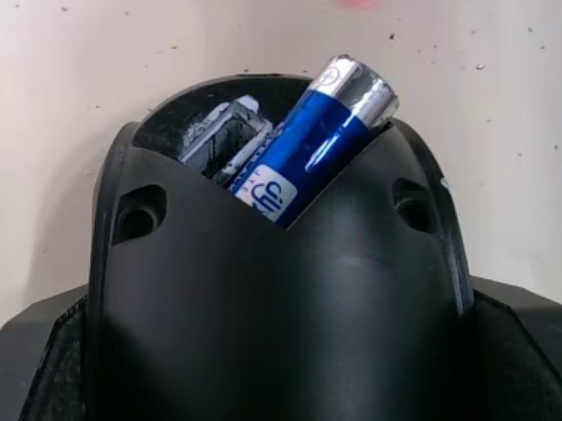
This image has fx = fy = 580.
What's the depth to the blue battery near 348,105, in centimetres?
8.8 centimetres or so.
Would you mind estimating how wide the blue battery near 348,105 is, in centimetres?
Something like 1.2 centimetres.
